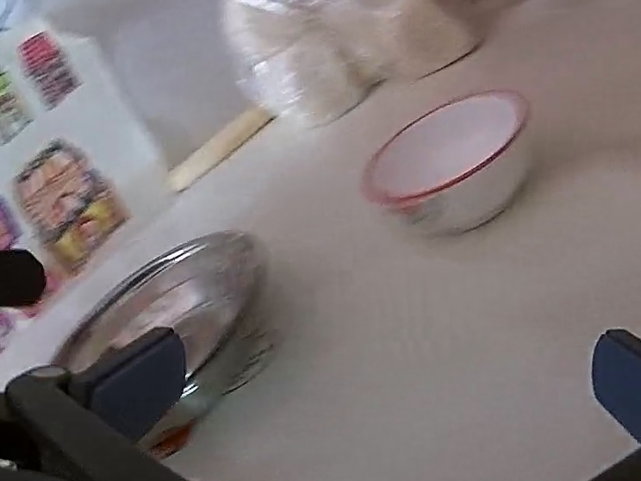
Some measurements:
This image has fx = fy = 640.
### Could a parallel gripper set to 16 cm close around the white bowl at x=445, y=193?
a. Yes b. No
a

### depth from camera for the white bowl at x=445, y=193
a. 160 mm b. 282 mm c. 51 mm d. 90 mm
b

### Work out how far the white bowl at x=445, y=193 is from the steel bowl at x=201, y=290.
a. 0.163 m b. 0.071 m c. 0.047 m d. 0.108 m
a

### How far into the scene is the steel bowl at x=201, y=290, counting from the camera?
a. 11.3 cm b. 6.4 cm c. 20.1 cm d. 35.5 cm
d

